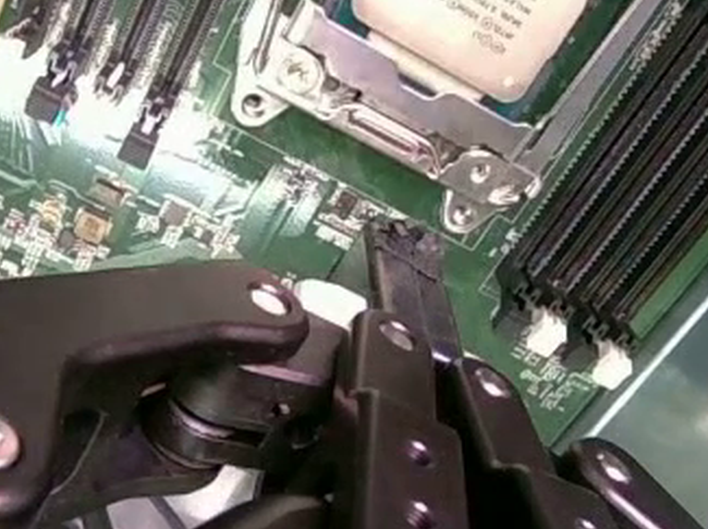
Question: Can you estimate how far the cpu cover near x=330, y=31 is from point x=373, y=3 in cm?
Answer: roughly 1.1 cm

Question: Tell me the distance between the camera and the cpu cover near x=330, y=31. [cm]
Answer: 18.2 cm from the camera.

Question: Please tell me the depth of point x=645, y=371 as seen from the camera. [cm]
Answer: Depth: 22.6 cm.

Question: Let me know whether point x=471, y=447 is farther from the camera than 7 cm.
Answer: Yes.

